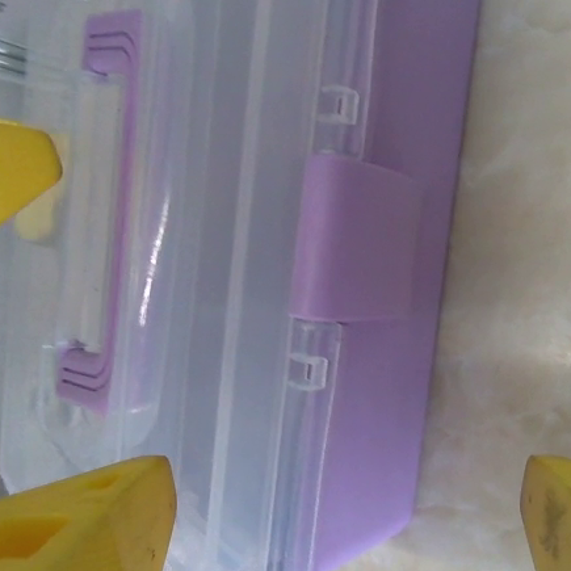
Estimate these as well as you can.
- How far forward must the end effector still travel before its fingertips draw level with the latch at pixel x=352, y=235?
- About 7.8 cm.
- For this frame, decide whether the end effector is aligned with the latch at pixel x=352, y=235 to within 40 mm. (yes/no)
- Yes.
